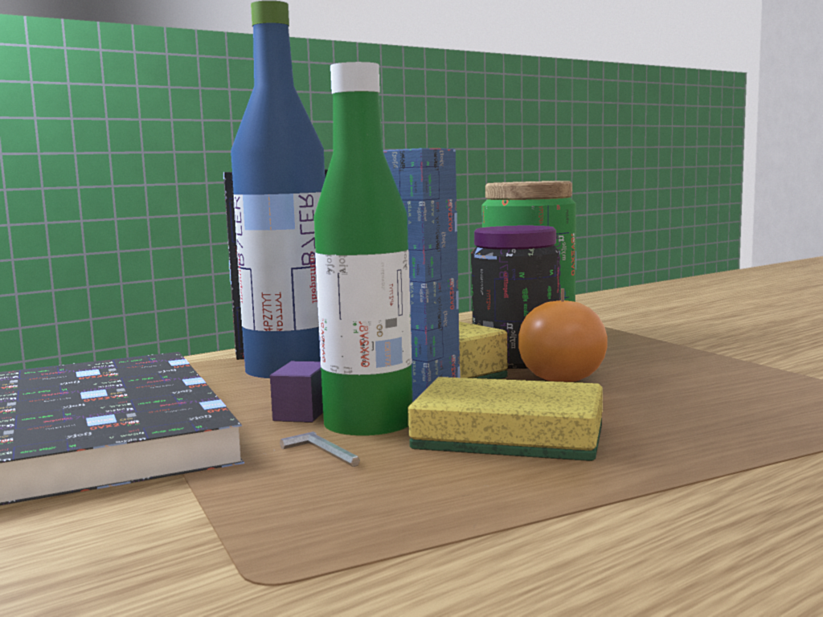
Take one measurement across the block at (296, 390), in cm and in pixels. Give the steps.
Physical size: about 4.3 cm
Edge pixels: (296, 361), (296, 421)
Size in the image = 421 - 361 = 60 px
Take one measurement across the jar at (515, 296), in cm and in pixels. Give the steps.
Physical size: about 11.7 cm
Edge pixels: (515, 226), (515, 368)
Size in the image = 368 - 226 = 142 px
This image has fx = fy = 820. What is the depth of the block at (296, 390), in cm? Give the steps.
Distance from the camera = focal length * physical size / size in the image = 820 * 4.3 / 60 = 58.8 cm
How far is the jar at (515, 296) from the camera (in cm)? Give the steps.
Distance from the camera = focal length * physical size / size in the image = 820 * 11.7 / 142 = 67.6 cm
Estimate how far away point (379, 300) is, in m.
0.51
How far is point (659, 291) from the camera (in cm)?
108.4
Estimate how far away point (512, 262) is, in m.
0.66
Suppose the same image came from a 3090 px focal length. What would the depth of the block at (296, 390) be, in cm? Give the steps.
Distance from the camera = focal length * physical size / size in the image = 3090 * 4.3 / 60 = 221.4 cm
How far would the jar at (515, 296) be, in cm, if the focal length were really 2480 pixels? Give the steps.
Distance from the camera = focal length * physical size / size in the image = 2480 * 11.7 / 142 = 204.3 cm
